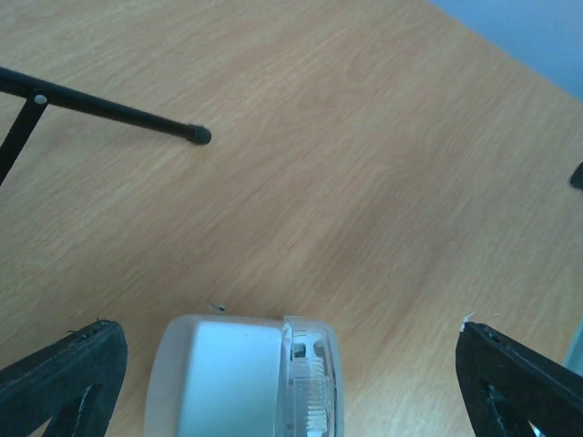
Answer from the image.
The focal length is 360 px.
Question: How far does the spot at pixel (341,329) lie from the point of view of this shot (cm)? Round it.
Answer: 30 centimeters

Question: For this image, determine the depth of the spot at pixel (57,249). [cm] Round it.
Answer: 29 centimeters

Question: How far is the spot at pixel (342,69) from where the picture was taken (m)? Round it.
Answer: 0.42 meters

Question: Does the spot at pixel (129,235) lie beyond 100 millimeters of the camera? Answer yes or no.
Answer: Yes

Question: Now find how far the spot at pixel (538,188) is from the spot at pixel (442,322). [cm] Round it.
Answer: 20 centimeters

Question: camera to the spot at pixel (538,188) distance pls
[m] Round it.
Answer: 0.39 meters

